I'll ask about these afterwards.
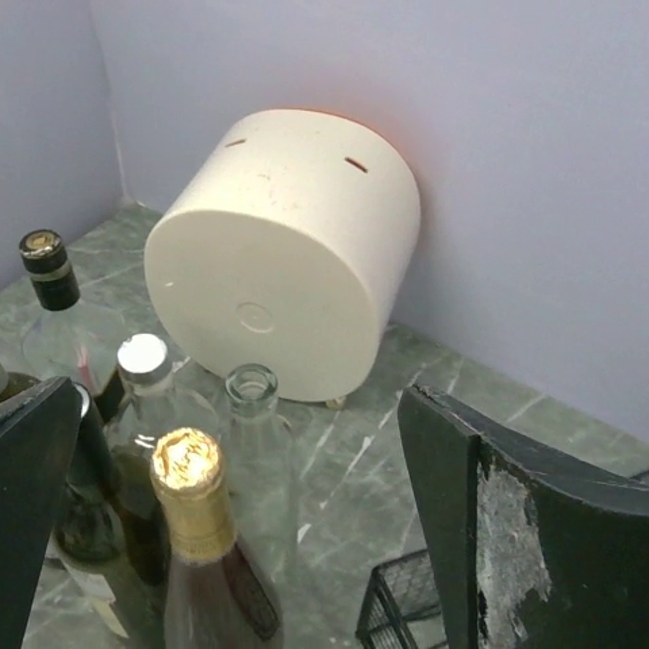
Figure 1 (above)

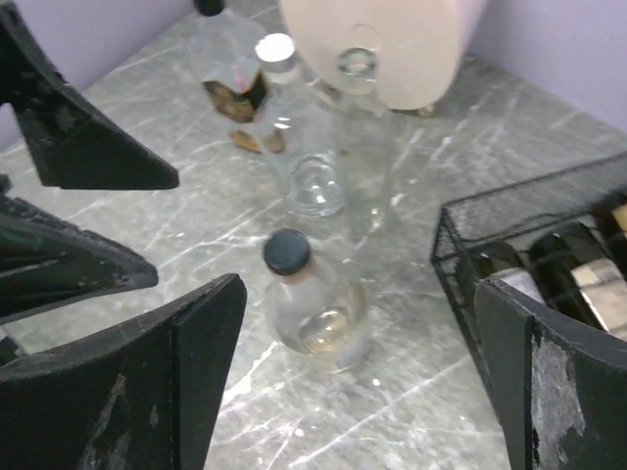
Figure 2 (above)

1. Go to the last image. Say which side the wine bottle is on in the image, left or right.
right
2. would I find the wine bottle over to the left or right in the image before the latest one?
left
